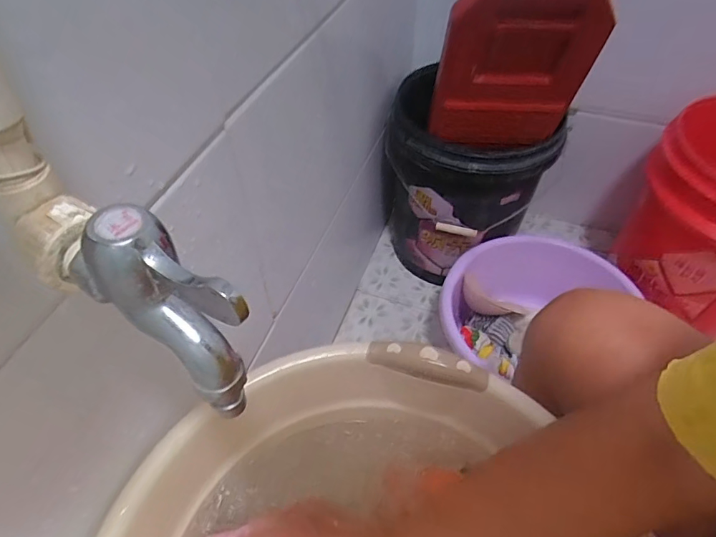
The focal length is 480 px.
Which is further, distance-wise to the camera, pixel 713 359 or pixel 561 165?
pixel 561 165

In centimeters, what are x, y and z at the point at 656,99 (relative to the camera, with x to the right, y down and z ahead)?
(58.3, -33.0, 92.7)

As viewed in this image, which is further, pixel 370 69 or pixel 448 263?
pixel 370 69

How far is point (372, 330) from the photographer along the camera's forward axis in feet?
3.27

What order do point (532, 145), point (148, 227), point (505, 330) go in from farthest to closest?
point (505, 330), point (532, 145), point (148, 227)

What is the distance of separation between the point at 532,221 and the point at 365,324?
0.53 metres

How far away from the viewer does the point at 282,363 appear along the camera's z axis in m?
0.46

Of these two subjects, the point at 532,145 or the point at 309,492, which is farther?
the point at 532,145

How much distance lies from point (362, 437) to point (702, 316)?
2.388 ft

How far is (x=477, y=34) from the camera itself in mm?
608

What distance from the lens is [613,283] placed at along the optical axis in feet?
2.89

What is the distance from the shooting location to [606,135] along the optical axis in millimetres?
1012

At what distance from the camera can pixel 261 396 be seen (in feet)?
1.50

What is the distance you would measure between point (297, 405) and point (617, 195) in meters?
0.99

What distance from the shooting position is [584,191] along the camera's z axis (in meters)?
1.13

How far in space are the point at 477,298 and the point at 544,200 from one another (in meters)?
0.43

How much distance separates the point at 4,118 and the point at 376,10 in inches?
38.46

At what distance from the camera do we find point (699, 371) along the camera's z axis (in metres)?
0.27

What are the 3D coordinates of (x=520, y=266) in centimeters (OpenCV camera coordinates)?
(30.4, -0.3, 88.7)

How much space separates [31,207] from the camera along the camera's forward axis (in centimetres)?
20.4

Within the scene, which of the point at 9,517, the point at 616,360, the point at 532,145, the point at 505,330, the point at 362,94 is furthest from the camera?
the point at 362,94

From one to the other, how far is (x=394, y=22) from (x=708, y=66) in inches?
24.19

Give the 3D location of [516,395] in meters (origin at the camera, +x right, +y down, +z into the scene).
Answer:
(0.146, 0.117, 0.437)
